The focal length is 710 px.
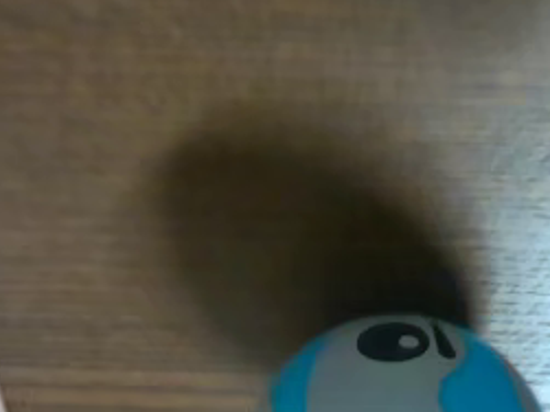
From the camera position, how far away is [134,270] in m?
0.154

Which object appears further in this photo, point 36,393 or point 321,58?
point 36,393

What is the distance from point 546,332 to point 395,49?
0.074 metres

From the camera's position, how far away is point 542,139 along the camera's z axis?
0.126 m

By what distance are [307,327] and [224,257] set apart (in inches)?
0.97

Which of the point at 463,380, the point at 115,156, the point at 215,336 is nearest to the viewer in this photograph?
the point at 463,380

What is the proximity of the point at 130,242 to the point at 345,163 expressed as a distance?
0.047 m

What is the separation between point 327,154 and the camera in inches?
5.27

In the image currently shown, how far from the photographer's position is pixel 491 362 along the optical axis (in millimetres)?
121

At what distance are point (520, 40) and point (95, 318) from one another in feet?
0.345

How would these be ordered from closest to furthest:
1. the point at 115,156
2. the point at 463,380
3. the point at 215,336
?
the point at 463,380 < the point at 115,156 < the point at 215,336

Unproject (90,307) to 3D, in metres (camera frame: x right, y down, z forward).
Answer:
(-0.038, 0.022, 0.160)

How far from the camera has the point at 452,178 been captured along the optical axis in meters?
0.133

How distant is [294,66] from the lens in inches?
4.96

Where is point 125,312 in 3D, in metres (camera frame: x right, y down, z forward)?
(-0.031, 0.023, 0.160)

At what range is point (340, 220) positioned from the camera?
14.1 cm

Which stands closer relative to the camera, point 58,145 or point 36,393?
point 58,145

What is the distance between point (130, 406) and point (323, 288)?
2.29 inches

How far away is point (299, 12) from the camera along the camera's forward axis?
12.1 cm

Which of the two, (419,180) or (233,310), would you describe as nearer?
(419,180)

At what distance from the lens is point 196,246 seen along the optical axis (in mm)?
148

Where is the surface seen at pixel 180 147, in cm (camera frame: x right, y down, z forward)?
(-1.6, -1.1, 13.7)

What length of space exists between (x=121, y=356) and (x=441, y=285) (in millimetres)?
73
